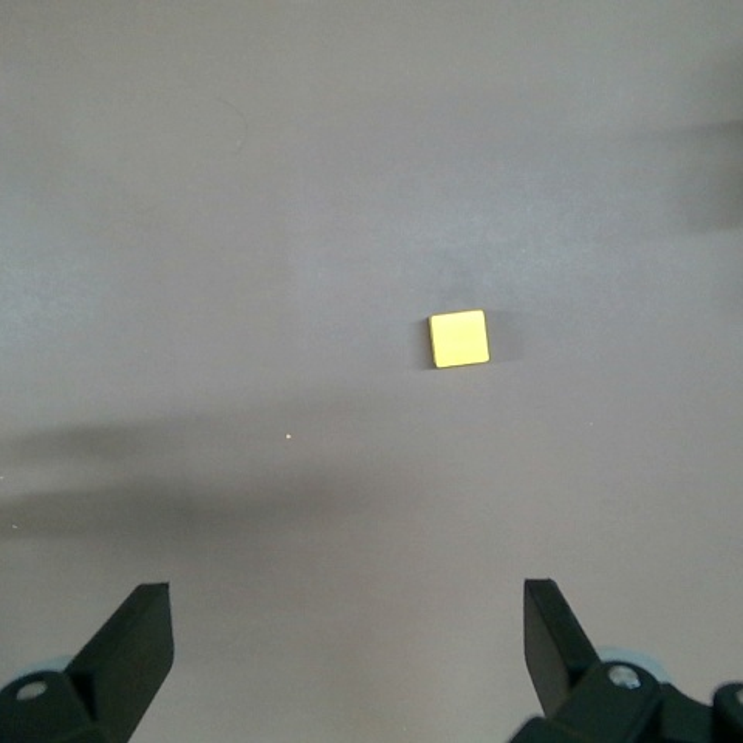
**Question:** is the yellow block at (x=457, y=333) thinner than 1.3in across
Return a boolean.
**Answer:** false

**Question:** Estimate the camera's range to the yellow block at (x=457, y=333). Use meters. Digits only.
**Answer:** 0.573

